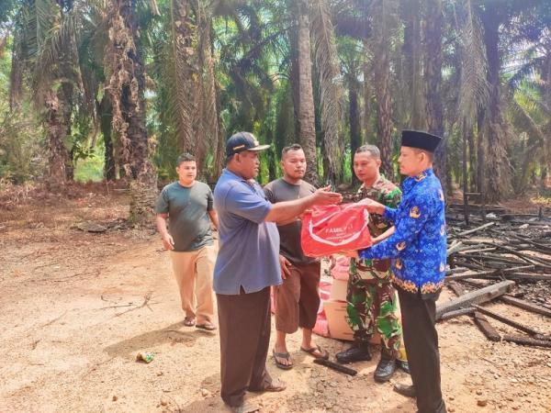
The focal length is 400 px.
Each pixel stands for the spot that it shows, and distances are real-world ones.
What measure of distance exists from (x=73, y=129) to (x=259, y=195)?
65.5 feet

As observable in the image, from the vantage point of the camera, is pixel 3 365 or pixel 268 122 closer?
pixel 3 365

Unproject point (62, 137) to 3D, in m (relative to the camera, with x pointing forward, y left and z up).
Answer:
(12.71, 6.80, 2.22)

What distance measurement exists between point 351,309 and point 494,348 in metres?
1.54

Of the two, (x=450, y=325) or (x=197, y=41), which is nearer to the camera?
(x=450, y=325)

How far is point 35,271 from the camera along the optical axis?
7012mm

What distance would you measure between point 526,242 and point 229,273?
24.9 ft

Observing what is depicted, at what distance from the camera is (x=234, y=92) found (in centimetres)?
2002

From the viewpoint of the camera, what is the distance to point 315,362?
145 inches

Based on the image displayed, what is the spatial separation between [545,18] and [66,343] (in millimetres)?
20952

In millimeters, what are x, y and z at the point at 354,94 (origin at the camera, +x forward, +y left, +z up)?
(22125, -4374, 6216)

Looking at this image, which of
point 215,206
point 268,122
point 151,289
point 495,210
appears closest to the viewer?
point 215,206

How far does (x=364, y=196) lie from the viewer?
3561 millimetres

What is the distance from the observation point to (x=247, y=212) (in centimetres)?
263

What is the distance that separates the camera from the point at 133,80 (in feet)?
30.3

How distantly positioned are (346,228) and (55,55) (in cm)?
1108

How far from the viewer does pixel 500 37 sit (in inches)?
718

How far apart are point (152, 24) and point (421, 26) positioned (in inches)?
459

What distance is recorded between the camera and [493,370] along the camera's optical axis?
3.47 metres

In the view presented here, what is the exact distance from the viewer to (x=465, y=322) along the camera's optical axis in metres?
4.49

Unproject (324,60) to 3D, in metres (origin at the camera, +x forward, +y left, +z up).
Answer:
(8.92, -1.10, 3.29)

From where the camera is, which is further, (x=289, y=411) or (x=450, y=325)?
(x=450, y=325)

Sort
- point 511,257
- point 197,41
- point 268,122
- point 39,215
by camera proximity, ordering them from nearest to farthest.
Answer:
point 511,257
point 197,41
point 39,215
point 268,122
